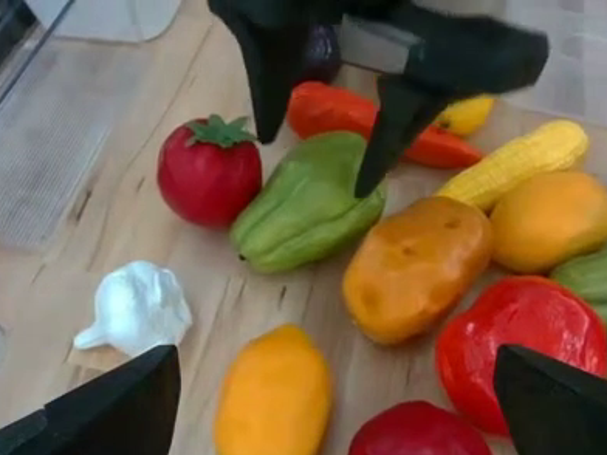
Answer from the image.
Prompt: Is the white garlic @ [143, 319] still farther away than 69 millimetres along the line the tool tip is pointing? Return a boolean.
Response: true

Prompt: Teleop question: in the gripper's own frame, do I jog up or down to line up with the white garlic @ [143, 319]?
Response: down

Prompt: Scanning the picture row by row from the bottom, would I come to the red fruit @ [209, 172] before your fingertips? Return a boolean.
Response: false

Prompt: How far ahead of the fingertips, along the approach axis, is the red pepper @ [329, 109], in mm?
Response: about 268 millimetres

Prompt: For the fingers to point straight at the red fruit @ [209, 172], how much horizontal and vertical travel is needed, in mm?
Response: left: 59 millimetres, then up: 16 millimetres

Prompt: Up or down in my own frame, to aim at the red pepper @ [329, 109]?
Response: up

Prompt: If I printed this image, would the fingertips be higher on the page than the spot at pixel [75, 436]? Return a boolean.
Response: true

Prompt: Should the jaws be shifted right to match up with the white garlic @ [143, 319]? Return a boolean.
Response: false

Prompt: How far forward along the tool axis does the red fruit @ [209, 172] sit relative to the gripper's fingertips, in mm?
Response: about 202 millimetres

